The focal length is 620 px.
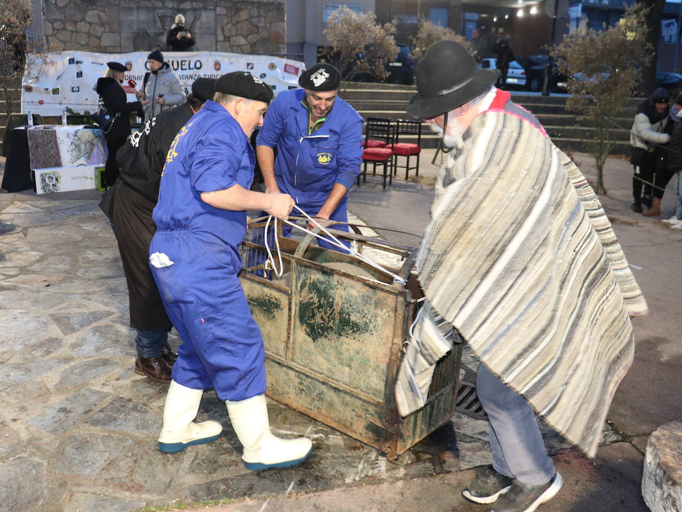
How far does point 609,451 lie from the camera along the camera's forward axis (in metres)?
3.57

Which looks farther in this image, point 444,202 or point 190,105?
point 190,105

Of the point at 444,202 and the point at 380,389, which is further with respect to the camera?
the point at 380,389

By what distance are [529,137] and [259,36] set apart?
15.4 metres

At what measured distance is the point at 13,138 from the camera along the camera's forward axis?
9.89 meters

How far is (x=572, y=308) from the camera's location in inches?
99.5

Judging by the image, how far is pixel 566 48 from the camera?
1159 centimetres

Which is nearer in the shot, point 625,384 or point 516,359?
point 516,359

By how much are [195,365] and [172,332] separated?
72.7 inches

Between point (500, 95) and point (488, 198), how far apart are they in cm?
48

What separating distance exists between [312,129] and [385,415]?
2299mm

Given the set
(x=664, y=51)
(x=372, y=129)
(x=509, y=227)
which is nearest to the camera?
(x=509, y=227)

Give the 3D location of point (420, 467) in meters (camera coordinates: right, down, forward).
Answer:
(0.44, 1.15, 3.36)

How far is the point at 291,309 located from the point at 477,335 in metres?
1.37

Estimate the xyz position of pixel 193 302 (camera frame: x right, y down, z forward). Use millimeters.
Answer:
(-698, 221, 2919)

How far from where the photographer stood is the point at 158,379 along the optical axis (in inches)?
164

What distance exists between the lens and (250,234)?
578 cm

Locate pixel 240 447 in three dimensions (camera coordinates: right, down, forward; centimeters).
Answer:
(-57, 109, 351)

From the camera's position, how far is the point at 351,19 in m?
17.7

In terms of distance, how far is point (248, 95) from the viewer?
118 inches

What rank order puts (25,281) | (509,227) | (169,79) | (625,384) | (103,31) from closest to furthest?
1. (509,227)
2. (625,384)
3. (25,281)
4. (169,79)
5. (103,31)

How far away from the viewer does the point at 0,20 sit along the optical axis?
529 inches

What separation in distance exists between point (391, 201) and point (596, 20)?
34784mm
